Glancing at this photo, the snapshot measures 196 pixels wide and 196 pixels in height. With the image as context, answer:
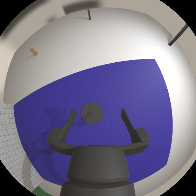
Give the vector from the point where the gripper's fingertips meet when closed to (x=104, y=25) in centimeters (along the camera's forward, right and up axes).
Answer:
(102.4, 16.6, 191.9)

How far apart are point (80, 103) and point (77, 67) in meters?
0.945

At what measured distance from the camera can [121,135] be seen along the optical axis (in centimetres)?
25.8

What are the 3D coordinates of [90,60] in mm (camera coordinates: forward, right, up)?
(1039, -120, 608)

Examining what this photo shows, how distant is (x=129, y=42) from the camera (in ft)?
3.462

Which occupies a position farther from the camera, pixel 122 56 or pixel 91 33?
pixel 91 33

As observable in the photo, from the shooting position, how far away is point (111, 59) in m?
1.020

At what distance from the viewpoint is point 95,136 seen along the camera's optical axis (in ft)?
0.867

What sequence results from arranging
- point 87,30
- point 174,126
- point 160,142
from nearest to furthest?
point 160,142, point 174,126, point 87,30

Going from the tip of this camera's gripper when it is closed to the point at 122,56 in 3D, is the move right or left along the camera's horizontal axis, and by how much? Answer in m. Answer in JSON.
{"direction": "right", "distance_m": 0.404}

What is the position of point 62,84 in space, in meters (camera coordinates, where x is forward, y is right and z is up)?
(0.299, -0.161, 0.063)

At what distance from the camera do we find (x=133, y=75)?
0.933ft

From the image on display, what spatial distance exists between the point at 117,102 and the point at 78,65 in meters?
1.013

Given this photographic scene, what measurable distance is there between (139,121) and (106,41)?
1.449 meters

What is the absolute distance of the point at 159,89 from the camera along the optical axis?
0.269m

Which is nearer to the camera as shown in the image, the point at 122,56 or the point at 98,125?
the point at 98,125

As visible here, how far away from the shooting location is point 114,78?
287mm

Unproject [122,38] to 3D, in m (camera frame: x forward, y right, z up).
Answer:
(1.077, 0.507, 1.244)

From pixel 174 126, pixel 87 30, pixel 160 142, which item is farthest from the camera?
pixel 87 30

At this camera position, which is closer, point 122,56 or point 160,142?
point 160,142

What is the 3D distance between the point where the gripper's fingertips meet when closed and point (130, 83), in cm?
21.4

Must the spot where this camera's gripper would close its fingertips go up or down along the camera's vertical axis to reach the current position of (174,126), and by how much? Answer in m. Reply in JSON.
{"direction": "down", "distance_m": 0.567}

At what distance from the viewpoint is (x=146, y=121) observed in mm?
257

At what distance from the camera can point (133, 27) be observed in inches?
44.75

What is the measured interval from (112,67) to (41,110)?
1.366 ft

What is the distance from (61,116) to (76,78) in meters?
0.183

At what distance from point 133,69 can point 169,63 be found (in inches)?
72.02
